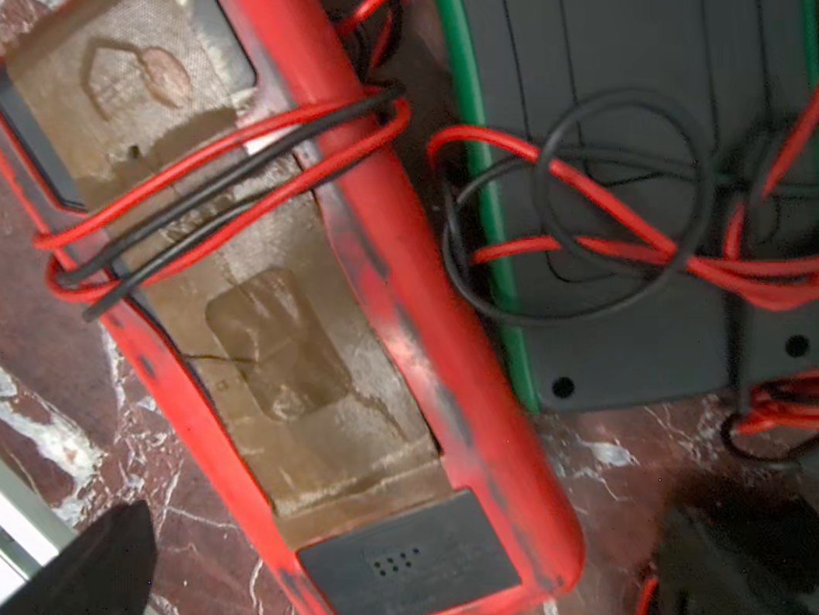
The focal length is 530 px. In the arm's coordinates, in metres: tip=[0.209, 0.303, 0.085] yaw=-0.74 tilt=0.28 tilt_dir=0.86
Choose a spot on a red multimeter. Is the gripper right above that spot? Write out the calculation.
Red multimeter: pixel (313, 360)
Going straight down, the gripper lands at: (400, 421)
Error right in the picture ≈ -0.021 m
Error up in the picture ≈ 0.014 m
Picture right, in the arm's axes = (cos(yaw), sin(yaw)) = (cos(-0.74), sin(-0.74)) = (0.738, -0.674)
Picture up, in the arm's axes = (-sin(yaw), cos(yaw)) = (0.674, 0.738)
Move = error right · picture right + error up · picture up = -0.021 · (0.738, -0.674) + 0.014 · (0.674, 0.738) = (-0.006, 0.024) m
Target = tip + move = (0.209, 0.303) + (-0.006, 0.024) = (0.203, 0.327) m
Distance to move = √((-0.006)² + 0.024²) = 0.025 m
Lined up (within 0.02 m)? 0.025 ≥ 0.02, so no
